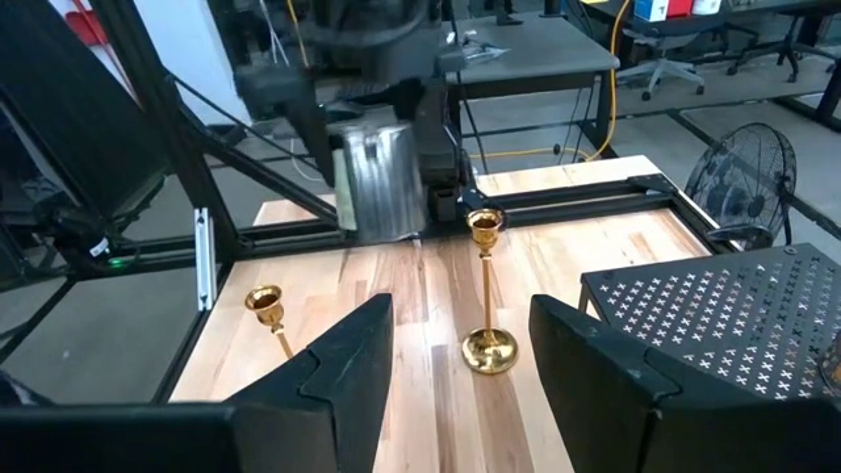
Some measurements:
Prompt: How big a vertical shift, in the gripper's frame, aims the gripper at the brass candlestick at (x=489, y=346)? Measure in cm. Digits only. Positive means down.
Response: 24.2

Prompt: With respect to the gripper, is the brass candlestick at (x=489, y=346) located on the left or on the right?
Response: right

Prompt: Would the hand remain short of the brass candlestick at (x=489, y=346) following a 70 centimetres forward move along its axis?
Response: No.

